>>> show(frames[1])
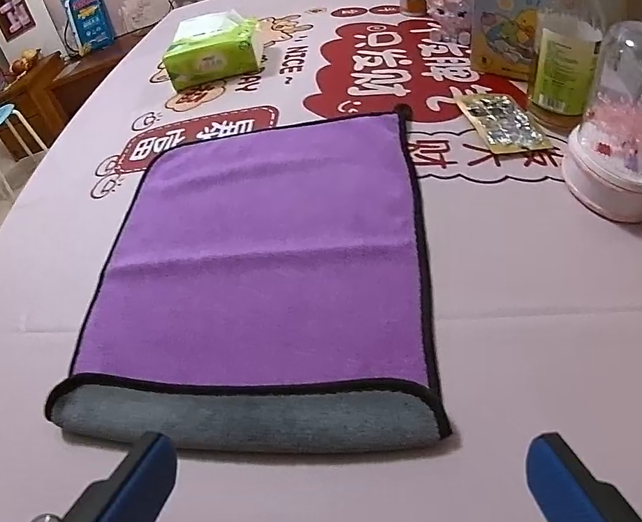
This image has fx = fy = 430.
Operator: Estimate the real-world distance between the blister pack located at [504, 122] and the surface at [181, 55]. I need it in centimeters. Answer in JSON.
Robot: {"value_cm": 44.4}
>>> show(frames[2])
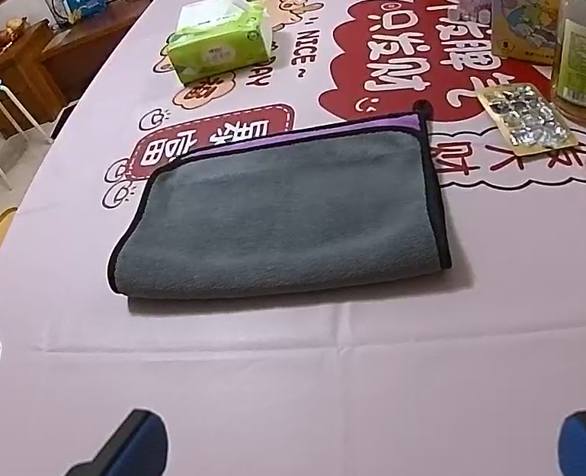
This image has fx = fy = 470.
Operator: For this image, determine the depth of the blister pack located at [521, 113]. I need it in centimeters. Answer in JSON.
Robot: {"value_cm": 43.3}
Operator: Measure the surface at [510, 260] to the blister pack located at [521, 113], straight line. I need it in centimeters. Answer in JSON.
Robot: {"value_cm": 18.3}
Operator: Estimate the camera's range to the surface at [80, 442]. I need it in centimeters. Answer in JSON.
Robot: {"value_cm": 35.3}
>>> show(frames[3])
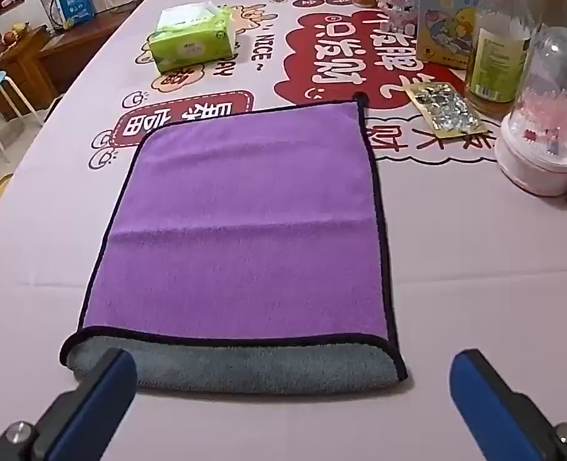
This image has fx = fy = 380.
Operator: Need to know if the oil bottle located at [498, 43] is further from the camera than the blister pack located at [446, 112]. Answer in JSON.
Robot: {"value": false}
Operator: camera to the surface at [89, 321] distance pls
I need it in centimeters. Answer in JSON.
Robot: {"value_cm": 33.5}
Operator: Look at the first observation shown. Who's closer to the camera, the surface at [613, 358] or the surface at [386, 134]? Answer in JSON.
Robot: {"value": "surface at [613, 358]"}
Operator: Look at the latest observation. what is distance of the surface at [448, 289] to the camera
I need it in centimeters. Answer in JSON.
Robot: {"value_cm": 31.1}
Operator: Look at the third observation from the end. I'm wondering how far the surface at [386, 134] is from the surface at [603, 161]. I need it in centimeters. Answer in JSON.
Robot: {"value_cm": 21.5}
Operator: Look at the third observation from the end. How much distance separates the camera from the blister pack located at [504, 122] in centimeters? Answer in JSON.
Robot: {"value_cm": 41.4}
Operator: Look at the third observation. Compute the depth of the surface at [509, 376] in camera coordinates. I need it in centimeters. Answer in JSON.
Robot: {"value_cm": 25.6}
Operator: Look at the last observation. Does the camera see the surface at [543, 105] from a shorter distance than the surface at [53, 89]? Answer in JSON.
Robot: {"value": true}
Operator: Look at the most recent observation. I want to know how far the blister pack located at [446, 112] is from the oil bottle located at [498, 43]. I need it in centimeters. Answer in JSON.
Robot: {"value_cm": 11.5}
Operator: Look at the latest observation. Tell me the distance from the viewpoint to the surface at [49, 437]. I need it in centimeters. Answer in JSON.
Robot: {"value_cm": 6.3}
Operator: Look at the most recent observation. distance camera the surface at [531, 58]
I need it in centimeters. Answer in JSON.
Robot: {"value_cm": 29.4}
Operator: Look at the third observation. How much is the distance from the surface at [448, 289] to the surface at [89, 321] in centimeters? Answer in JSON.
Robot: {"value_cm": 34.1}
